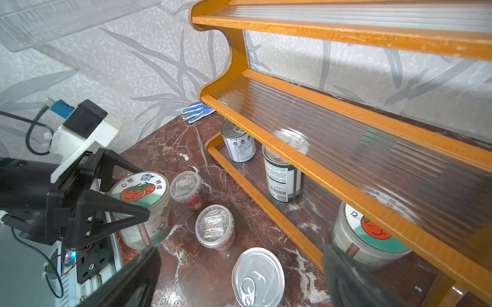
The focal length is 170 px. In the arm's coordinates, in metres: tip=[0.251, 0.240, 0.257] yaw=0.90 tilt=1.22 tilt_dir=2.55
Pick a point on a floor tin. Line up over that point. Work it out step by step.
Floor tin: at (258, 274)
Where the gripper would land: (272, 297)
Gap right in the image ≈ -0.018 m
Gap up in the image ≈ 0.026 m
Image right, in the arm's axes = (cos(yaw), sin(yaw)) = (cos(0.90), sin(0.90)) = (0.622, 0.783)
Image up, in the arm's axes = (-sin(yaw), cos(yaw)) = (-0.783, 0.622)
Move = gap right · image right + gap up · image up = -0.018 · (0.622, 0.783) + 0.026 · (-0.783, 0.622) = (-0.032, 0.002) m
Target = tip + move = (0.251, 0.240) + (-0.032, 0.002) = (0.219, 0.242) m
Distance to move = √((-0.032)² + 0.002²) = 0.032 m
Already lined up (within 0.02 m)? 0.032 ≥ 0.02, so no
